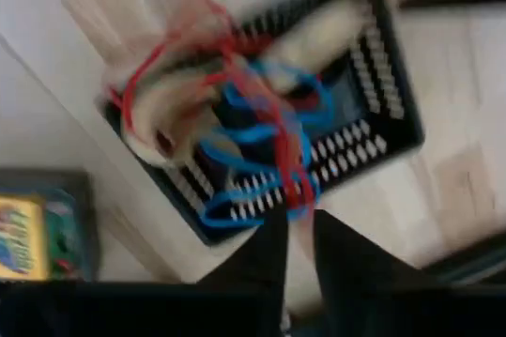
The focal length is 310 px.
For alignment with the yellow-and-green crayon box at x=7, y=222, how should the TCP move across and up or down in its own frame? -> left: 187 millimetres, down: 48 millimetres
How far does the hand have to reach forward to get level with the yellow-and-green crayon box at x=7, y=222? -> approx. 80 millimetres
